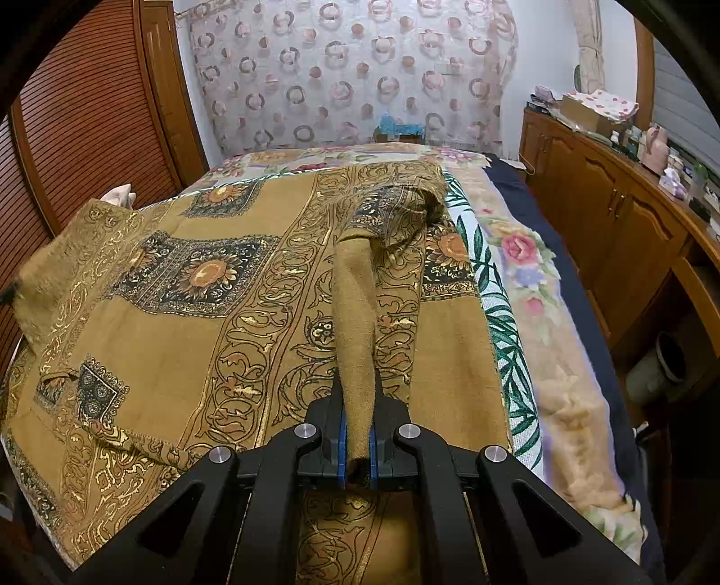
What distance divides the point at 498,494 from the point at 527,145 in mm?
2132

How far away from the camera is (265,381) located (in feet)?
0.459

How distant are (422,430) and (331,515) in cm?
5.7

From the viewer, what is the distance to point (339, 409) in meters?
0.091

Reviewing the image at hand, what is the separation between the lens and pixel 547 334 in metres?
0.466

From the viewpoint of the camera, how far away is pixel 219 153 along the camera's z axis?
185.9 cm

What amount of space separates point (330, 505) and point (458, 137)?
2.056m

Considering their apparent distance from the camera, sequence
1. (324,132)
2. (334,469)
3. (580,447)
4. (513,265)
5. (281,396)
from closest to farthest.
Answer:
(334,469) < (281,396) < (580,447) < (513,265) < (324,132)

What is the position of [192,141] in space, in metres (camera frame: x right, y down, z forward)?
(-1.171, -1.164, 1.456)

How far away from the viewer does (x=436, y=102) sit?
1.440 m

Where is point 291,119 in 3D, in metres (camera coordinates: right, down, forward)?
(-0.487, -1.348, 1.649)

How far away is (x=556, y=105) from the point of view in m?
0.981

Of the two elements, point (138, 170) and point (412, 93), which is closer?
point (138, 170)

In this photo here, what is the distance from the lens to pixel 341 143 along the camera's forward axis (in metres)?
1.778

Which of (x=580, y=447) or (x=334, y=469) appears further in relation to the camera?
(x=580, y=447)

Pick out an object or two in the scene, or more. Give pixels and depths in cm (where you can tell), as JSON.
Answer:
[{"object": "wooden cabinet", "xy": [608, 225]}, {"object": "floral bedspread", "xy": [518, 252], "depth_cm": 62.5}, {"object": "cloth", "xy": [180, 315]}]

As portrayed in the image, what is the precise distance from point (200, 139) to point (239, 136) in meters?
0.319

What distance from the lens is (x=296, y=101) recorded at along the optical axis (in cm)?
154.5
